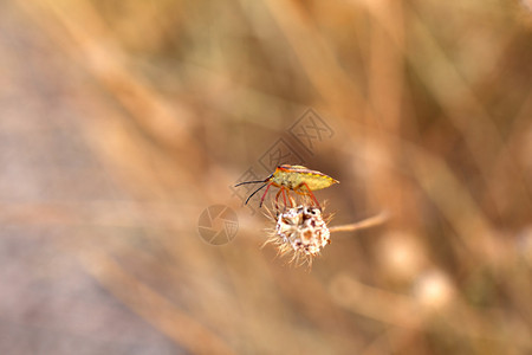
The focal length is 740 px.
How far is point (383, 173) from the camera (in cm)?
19.5
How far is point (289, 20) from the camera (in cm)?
19.5
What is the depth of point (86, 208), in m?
0.19
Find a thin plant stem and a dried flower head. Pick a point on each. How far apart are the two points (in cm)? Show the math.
Thin plant stem: at (362, 224), depth ≈ 13.7 cm
Dried flower head: at (300, 232), depth ≈ 12.4 cm
Offset across the image ≈ 1.2 cm
Depth offset = 13.7 - 12.4 = 1.3 cm
Distance = sqrt(offset across the image^2 + depth offset^2) = sqrt(1.2^2 + 1.3^2) = 1.8 cm
